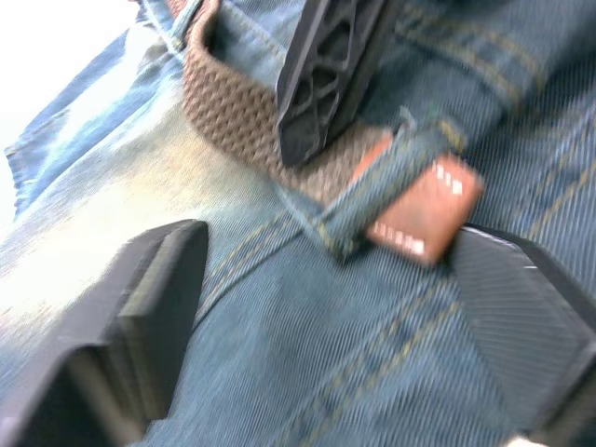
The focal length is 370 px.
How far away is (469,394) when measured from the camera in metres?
0.084

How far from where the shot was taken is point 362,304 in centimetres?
10.9

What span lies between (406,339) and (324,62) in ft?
0.257

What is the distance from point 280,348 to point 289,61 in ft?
0.282

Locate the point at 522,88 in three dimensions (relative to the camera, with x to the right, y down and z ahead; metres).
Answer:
(0.059, -0.035, 0.095)

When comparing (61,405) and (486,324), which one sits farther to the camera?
(486,324)

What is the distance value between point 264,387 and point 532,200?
0.307 ft

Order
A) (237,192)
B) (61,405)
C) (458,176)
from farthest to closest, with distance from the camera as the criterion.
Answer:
1. (237,192)
2. (458,176)
3. (61,405)

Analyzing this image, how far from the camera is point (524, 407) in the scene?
0.073 m

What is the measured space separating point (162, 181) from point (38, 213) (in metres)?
0.069

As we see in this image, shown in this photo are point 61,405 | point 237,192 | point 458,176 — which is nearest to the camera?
point 61,405

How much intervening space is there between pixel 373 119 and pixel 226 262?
0.227ft

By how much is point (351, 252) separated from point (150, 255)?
2.33 inches

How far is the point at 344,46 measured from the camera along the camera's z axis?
10.0cm

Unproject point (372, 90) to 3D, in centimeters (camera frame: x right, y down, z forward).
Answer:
(2.5, -4.3, 12.0)

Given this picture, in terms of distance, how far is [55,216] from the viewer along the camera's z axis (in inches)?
6.72

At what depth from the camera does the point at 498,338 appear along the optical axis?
0.277ft

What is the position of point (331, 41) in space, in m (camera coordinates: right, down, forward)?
(0.009, -0.049, 0.100)

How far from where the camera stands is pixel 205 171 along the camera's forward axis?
0.153 m

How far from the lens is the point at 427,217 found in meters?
0.092

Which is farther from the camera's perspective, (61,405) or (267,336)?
(267,336)

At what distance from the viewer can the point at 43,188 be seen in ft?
0.617

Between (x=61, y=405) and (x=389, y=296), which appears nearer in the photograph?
(x=61, y=405)
